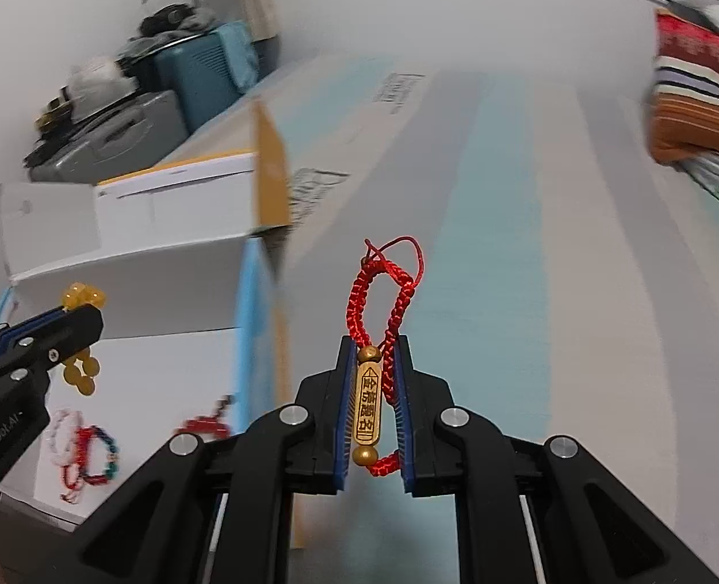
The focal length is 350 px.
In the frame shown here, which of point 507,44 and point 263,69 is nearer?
point 507,44

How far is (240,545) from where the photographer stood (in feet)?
0.138

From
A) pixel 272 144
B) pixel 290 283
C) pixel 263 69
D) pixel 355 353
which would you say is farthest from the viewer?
pixel 263 69

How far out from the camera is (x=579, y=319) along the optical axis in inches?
13.12

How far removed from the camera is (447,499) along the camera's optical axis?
23.7cm

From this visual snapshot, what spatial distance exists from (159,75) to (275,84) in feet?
1.214

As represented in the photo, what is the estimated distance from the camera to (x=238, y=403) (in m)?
0.185

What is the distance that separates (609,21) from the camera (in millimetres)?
638

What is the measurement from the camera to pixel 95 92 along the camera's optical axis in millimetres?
604

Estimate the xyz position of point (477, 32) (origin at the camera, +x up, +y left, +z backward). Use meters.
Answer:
(0.806, -0.364, -0.843)

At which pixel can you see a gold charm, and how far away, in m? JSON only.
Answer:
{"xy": [368, 407], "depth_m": 0.108}

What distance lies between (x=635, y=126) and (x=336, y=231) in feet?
2.945

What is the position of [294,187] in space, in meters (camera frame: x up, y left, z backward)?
(0.173, 0.109, -0.565)

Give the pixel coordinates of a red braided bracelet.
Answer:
[386,289]

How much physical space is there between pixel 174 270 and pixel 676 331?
548mm

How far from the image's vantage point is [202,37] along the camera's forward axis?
802 mm

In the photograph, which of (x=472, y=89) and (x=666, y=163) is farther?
(x=472, y=89)

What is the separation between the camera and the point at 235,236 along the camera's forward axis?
0.273m

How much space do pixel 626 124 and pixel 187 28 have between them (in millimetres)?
1332
